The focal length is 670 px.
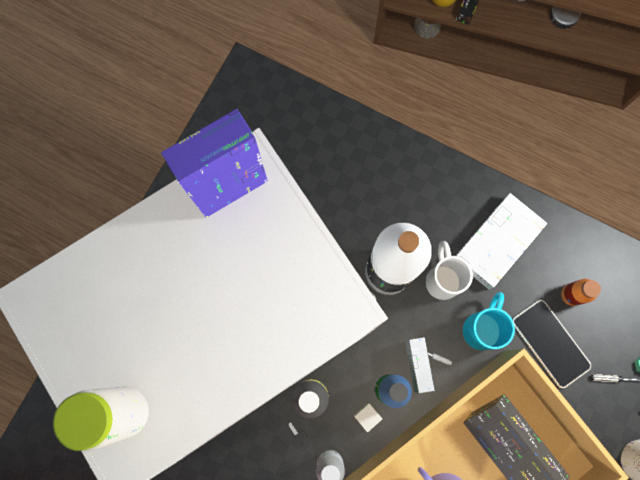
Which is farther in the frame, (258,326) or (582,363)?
(582,363)

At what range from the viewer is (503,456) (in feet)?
3.819

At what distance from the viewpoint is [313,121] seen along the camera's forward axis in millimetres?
1332

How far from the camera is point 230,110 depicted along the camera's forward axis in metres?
1.337

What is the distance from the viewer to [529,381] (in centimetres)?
120.6

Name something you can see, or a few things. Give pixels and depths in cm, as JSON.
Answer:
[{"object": "bottle", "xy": [393, 390], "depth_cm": 107.9}, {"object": "box", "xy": [217, 163], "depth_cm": 70.2}]

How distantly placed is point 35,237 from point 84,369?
146.6 centimetres

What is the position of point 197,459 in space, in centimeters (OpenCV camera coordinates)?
(-22.1, 39.6, 121.2)

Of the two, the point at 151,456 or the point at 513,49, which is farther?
the point at 513,49

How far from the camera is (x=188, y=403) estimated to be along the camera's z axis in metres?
0.808

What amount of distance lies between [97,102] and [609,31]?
5.319 ft

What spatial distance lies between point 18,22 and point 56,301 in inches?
70.75

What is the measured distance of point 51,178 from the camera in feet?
7.124

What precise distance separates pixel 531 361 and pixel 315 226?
50.4 centimetres

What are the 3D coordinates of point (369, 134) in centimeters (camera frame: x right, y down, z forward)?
(9.8, -20.8, 132.7)

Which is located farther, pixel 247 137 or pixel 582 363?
pixel 582 363

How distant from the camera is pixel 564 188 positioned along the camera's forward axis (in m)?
2.159

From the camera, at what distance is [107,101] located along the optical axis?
2221mm
